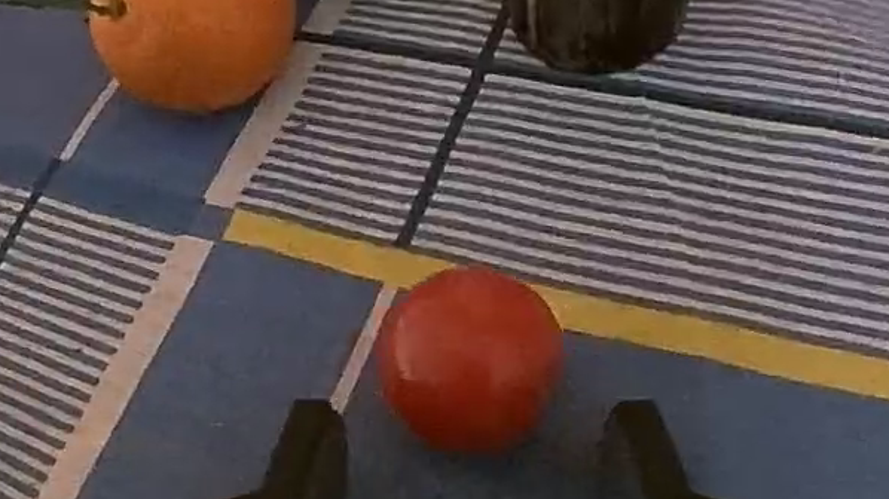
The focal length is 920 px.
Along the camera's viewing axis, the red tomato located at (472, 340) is 4.3 in out.
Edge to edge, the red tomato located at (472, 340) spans 0.9 in.
